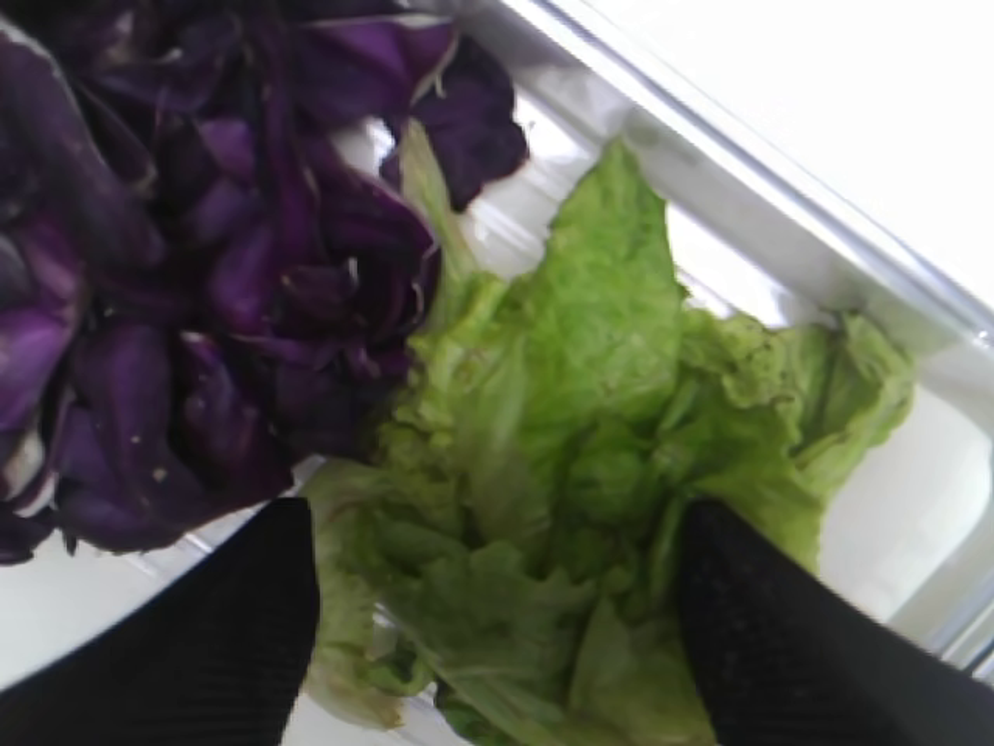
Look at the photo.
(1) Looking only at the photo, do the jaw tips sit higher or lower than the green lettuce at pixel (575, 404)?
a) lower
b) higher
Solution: a)
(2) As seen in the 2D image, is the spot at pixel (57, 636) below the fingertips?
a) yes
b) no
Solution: a)
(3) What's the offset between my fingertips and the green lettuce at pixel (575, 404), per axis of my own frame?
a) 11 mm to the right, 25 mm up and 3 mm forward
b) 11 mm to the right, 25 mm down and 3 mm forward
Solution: a)
